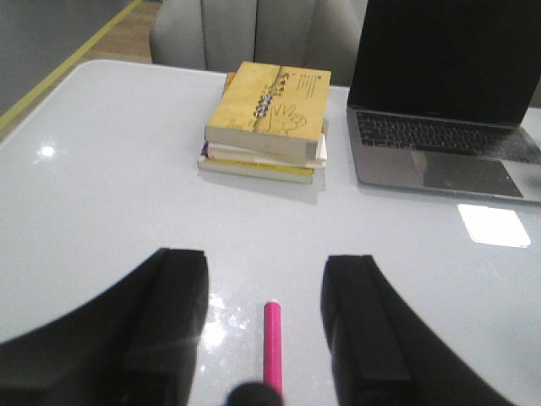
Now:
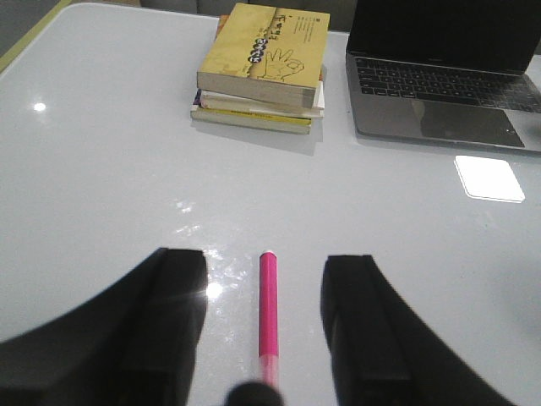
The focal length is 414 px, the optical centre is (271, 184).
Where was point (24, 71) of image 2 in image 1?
[41, 124]
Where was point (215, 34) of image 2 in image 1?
[222, 90]
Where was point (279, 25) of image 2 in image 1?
[283, 82]
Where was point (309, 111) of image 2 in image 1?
[312, 162]
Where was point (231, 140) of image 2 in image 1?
[236, 190]
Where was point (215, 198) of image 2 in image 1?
[220, 246]
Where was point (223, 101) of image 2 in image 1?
[229, 153]
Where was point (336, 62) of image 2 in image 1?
[337, 114]
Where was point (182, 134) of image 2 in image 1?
[189, 183]
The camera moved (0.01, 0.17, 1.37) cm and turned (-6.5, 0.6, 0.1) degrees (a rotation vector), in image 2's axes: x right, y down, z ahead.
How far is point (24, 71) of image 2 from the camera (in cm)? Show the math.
Same point in image 1: (41, 124)
Lens distortion: small
Corrected for the turn = (41, 124) rotated by (6.5, -0.6, -0.1) degrees = (30, 75)
Disparity in x = 30 - 24 = 6 px, too small to triangulate
Estimated depth ~ 56.7 cm
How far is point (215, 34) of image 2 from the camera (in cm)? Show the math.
Same point in image 1: (222, 90)
Lens distortion: small
Corrected for the turn = (222, 90) rotated by (6.5, -0.6, -0.1) degrees = (216, 39)
Disparity in y = 39 - 34 = 5 px, too small to triangulate
Estimated depth ~ 69.7 cm
